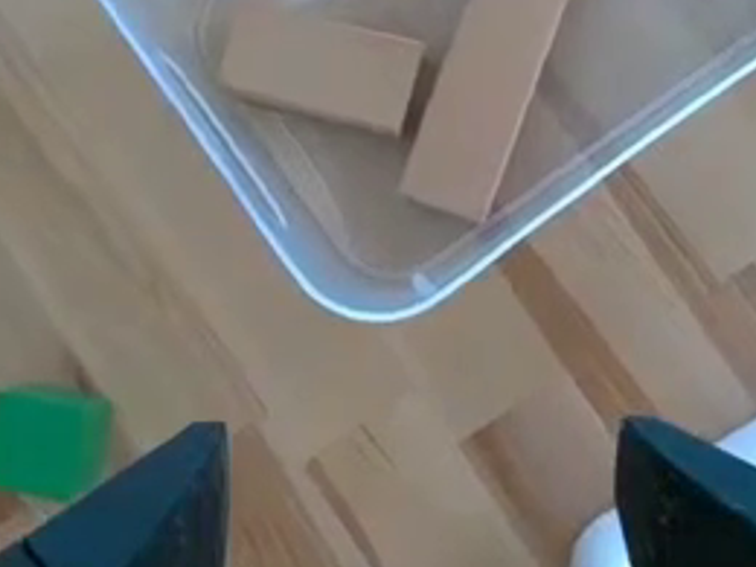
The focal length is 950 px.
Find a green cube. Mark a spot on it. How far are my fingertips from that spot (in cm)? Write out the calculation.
Where the fingertips would meet: pixel (432, 456), depth ≈ 10.9 cm
Green cube: pixel (50, 423), depth ≈ 29.4 cm
Ahead = object depth - fingertip depth = 29.4 - 10.9 = 18.5 cm
Right of the fingertips ≈ -10.1 cm
Down from the fingertips ≈ 2.1 cm
Total distance = √(ahead² + right² + down²) = √(18.5² + (-10.1)² + 2.1²) = 21.2 cm
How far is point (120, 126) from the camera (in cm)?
32.3
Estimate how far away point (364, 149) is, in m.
0.316
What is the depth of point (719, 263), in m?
0.307
